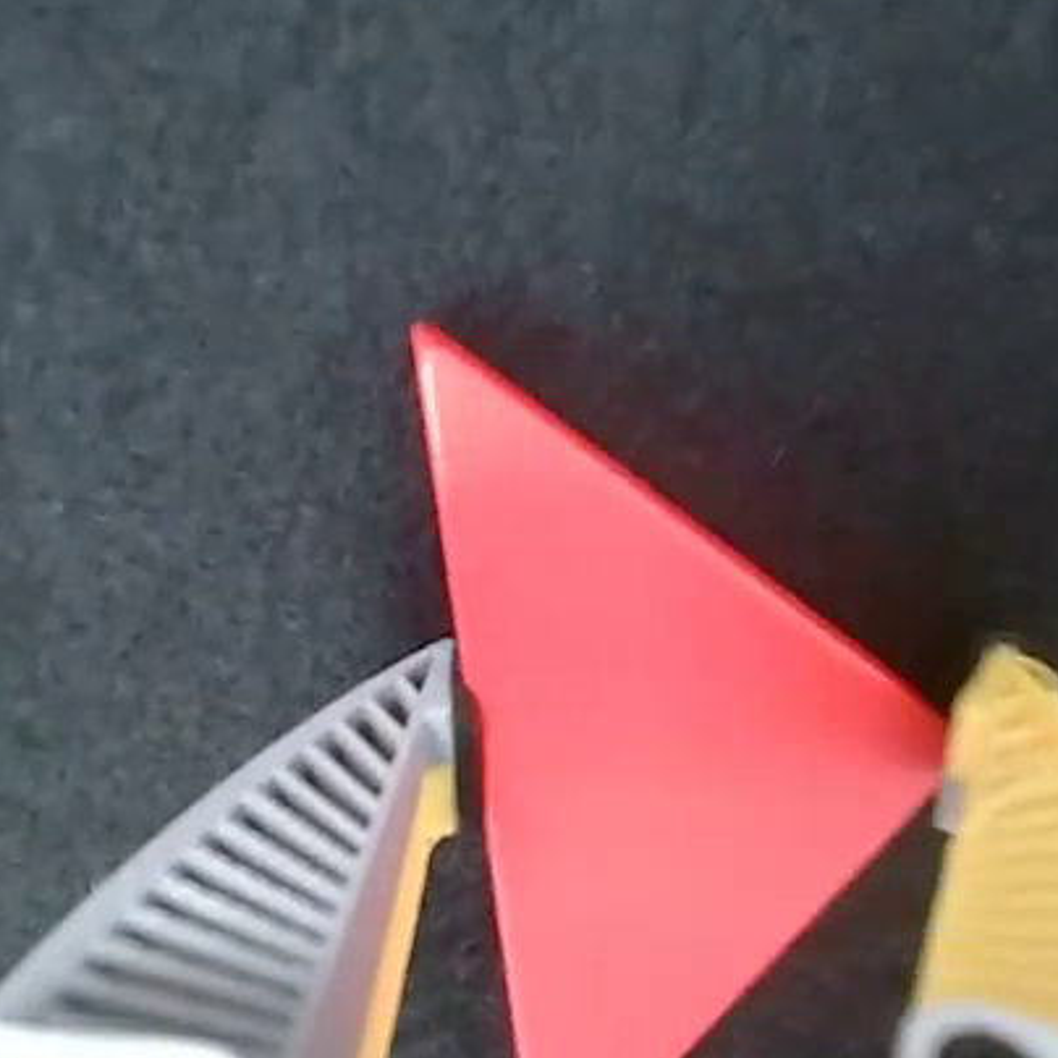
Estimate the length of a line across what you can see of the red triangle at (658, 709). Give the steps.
True size ≈ 4.0 cm
Endpoints: (479, 737), (893, 673)
Size in the image = √((893 - 479)² + (737 - 673)²) = 419 px
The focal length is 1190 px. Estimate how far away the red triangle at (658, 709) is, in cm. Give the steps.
Depth = focal length · true size / size in the image = 1190 · 4.0 / 419 = 11.4 cm
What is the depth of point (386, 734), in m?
0.106
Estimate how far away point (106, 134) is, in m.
0.092
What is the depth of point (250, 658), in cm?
10.9
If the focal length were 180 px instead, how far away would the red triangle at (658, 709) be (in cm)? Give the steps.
Depth = focal length · true size / size in the image = 180 · 4.0 / 419 = 1.7 cm
